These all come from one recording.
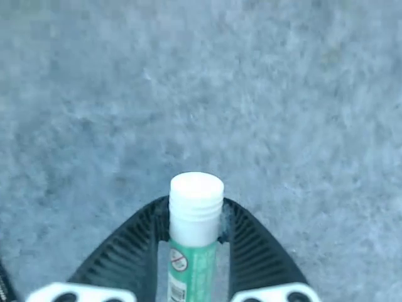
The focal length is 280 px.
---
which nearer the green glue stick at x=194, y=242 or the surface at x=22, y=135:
The green glue stick at x=194, y=242
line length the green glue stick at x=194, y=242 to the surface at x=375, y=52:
12.2 centimeters
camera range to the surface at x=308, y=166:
14.9 centimeters
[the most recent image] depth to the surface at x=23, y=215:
18.6 centimeters
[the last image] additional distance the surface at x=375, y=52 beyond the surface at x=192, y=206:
2.7 centimeters
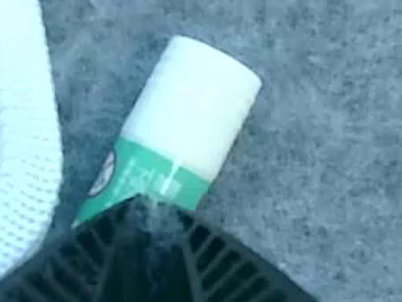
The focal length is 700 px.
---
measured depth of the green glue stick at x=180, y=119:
12.9 centimeters
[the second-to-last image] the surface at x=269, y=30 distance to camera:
14.4 centimeters
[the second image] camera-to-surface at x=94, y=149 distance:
14.6 centimeters
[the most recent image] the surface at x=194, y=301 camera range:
9.9 centimeters
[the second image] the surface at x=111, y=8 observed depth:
14.8 centimeters
